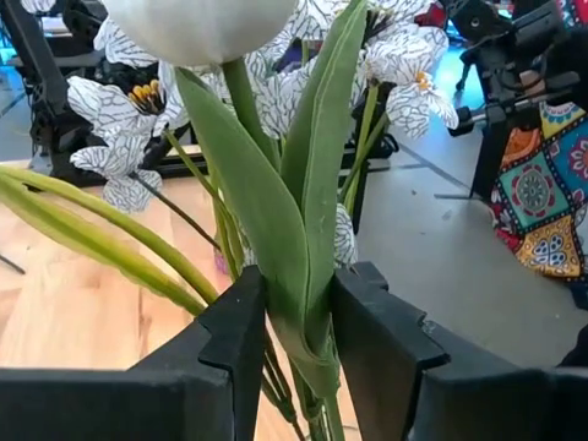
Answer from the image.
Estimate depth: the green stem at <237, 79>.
90 millimetres
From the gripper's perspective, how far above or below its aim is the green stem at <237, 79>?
up by 56 millimetres
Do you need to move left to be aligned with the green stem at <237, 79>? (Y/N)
Y
